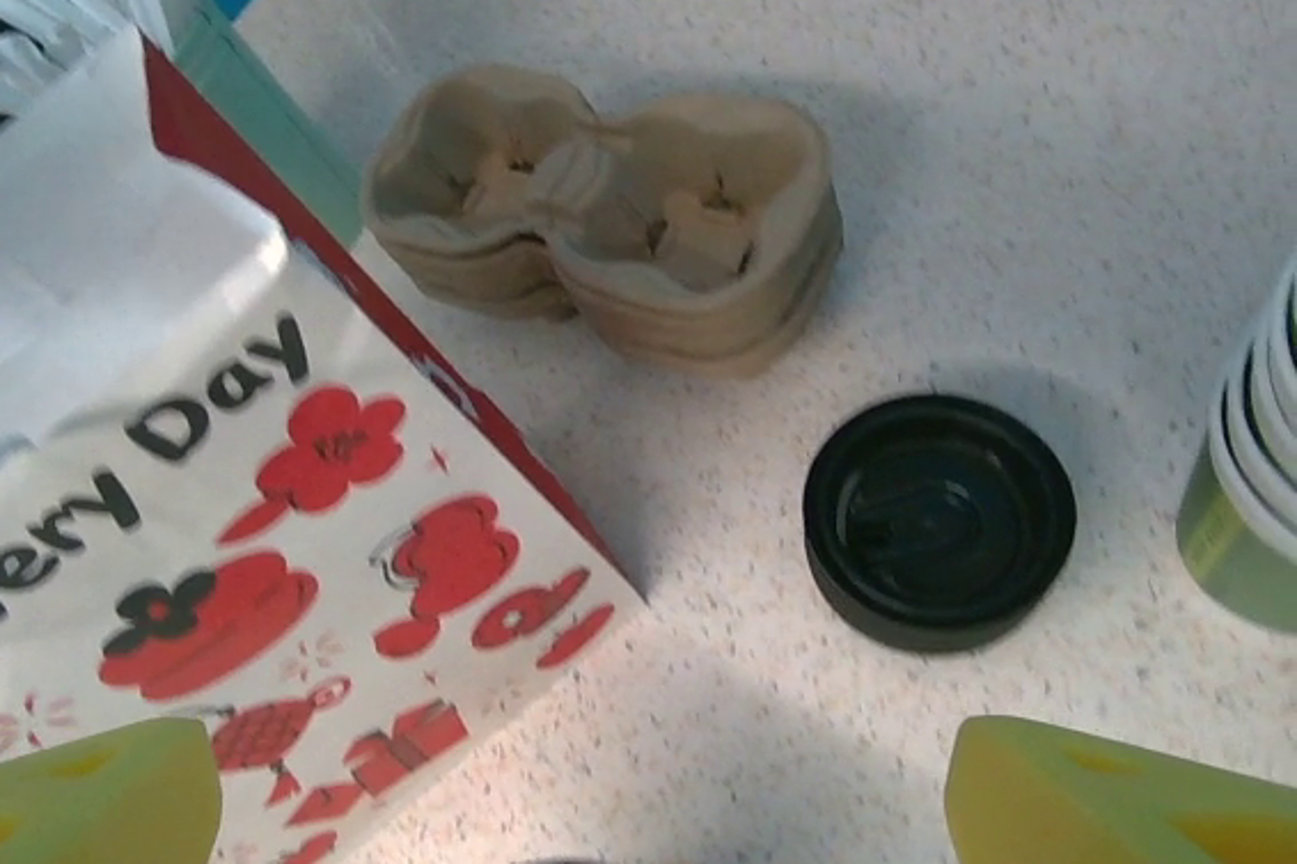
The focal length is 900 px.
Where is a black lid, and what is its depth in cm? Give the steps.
Pixel: (938, 505)
Edge pixels: (841, 427), (1026, 612)
Size in pixels = √((1026 − 841)² + (612 − 427)²) = 262 px
Actual size ≈ 8.8 cm
Distance = focal length × actual size / size in pixels = 900 × 8.8 / 262 = 30.2 cm
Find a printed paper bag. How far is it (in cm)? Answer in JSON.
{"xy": [271, 544], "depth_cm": 23.2}
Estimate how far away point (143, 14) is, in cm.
41.4
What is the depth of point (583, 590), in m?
0.350
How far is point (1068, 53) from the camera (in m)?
0.438
